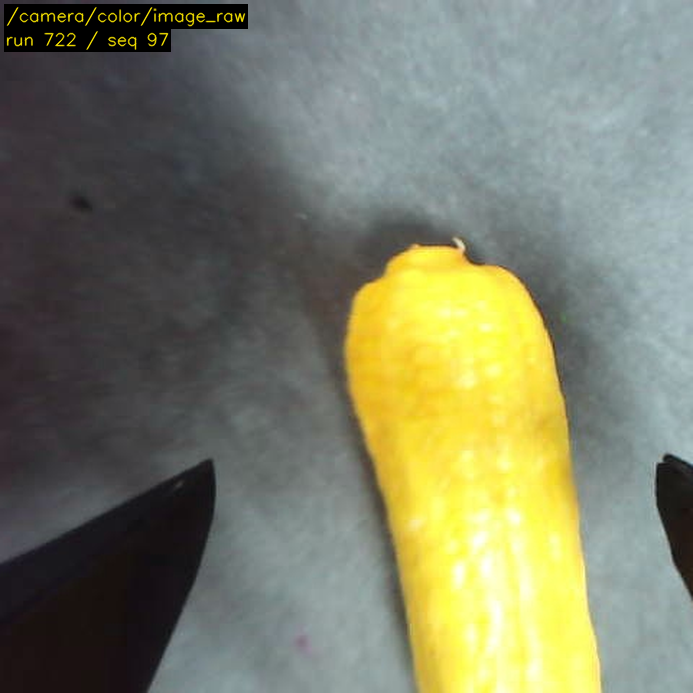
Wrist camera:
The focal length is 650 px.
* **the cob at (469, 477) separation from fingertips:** 0.010 m
